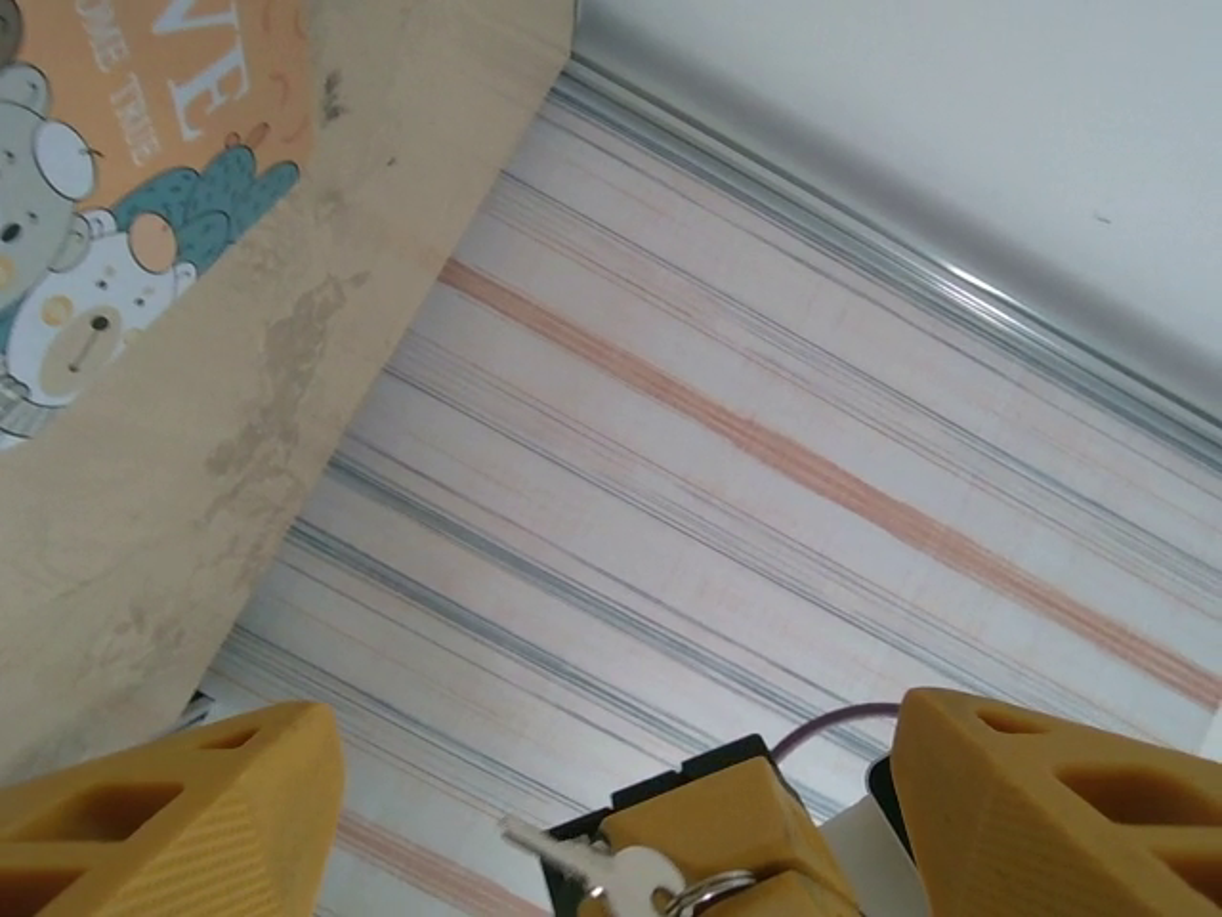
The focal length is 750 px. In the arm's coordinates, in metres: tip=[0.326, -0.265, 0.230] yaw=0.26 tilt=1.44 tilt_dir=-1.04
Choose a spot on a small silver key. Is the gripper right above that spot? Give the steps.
Small silver key: pixel (621, 874)
Spot straight below the gripper: left of the image
Error right in the image ~ -0.037 m (as if seen from straight overhead; perspective puts the point's pixel right of the landing spot)
Error up in the image ~ -0.027 m
Image right, in the arm's axes = (cos(yaw), sin(yaw)) = (cos(0.26), sin(0.26)) = (0.966, 0.257)
Image up, in the arm's axes = (-sin(yaw), cos(yaw)) = (-0.257, 0.966)
Move = error right * image right + error up * image up = -0.037 * (0.966, 0.257) + (-0.027) * (-0.257, 0.966) = (-0.029, -0.036) m
Target = tip + move = (0.326, -0.265) + (-0.029, -0.036) = (0.297, -0.301) m
Distance to move = sqrt((-0.029)**2 + (-0.036)**2) = 0.046 m
Lined up (within 0.02 m)? 0.046 >= 0.02, so no
